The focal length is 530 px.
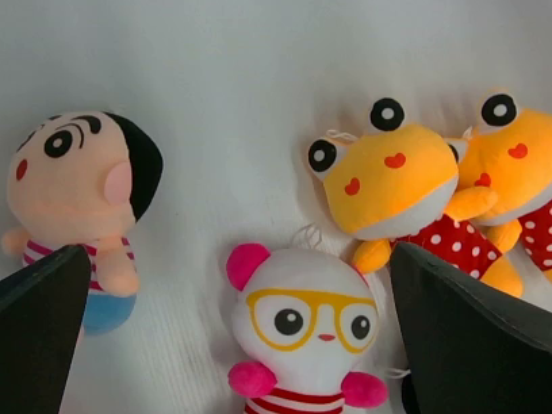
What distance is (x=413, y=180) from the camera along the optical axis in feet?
1.408

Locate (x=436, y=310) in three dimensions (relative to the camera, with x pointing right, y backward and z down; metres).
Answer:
(0.034, -0.117, 0.022)

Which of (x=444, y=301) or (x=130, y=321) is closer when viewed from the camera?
(x=444, y=301)

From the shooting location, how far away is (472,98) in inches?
21.73

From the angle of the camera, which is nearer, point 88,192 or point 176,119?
point 88,192

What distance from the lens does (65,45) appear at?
434mm

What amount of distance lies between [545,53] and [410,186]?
0.281 meters

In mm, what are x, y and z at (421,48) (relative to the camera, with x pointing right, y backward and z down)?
(145, -537, -160)

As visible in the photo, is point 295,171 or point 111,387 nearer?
point 111,387

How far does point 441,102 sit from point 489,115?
6.9 centimetres

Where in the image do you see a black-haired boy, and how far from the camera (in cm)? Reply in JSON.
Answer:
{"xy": [79, 196], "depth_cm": 33.6}

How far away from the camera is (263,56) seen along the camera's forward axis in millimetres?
487

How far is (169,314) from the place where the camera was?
45.0cm

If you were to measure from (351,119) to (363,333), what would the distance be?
20.0 centimetres

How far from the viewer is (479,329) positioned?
9.6cm

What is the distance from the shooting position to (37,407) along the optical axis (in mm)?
109

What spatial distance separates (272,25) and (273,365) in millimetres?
303

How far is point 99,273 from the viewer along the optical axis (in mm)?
346
